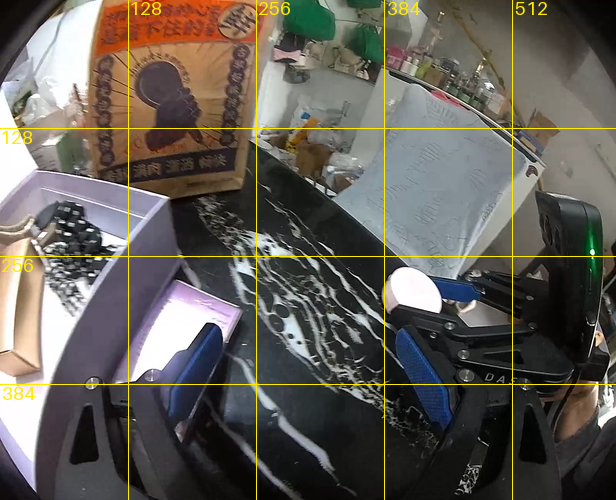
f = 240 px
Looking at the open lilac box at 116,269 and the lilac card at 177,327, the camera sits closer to the open lilac box.
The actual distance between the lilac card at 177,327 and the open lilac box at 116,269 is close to forty-nine millimetres.
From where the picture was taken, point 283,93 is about one thousand six hundred twelve millimetres away.
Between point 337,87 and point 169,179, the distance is two thousand one hundred sixty-two millimetres.
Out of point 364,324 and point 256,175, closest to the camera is point 364,324.
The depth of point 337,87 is one thousand seven hundred one millimetres.
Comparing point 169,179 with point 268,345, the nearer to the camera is point 268,345.
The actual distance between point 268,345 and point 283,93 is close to two thousand seventy-four millimetres.
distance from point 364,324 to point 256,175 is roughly two hundred seven millimetres
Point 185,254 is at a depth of one hundred sixty-nine millimetres.
